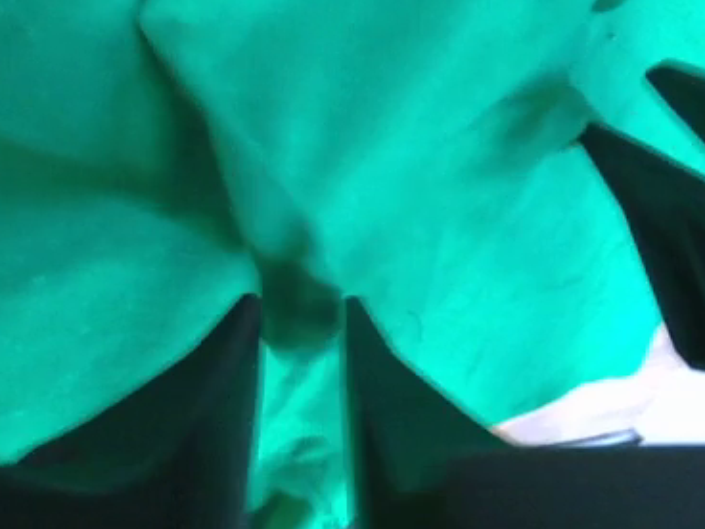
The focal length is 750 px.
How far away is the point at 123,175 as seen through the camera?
154mm

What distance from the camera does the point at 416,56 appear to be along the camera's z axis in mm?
181

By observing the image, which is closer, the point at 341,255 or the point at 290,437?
the point at 341,255

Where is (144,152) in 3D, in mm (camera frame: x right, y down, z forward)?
(-43, -23, 154)

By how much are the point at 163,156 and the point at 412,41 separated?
66 mm

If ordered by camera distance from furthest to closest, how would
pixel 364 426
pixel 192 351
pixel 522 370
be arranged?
pixel 522 370 → pixel 192 351 → pixel 364 426

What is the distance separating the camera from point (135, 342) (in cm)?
18.7

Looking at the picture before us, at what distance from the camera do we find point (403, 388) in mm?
97

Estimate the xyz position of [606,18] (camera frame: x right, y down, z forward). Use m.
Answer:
(0.084, -0.081, 0.244)

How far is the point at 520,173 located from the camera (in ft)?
0.889

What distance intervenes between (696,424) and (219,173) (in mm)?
827

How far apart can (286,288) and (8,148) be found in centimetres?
8.7

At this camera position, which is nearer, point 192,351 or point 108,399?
point 192,351

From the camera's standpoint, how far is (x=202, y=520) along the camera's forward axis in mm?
73

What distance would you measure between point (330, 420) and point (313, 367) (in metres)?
0.044

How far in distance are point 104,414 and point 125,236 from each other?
0.271ft

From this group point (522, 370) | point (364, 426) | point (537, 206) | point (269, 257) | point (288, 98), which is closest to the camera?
point (364, 426)

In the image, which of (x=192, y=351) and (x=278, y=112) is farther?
(x=278, y=112)

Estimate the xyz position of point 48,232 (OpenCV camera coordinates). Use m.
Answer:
(-0.062, -0.006, 0.151)

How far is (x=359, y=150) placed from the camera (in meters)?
0.188

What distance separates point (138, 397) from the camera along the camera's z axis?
0.307ft

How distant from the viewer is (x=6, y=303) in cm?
15.4

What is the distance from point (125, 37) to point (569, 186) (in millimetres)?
227
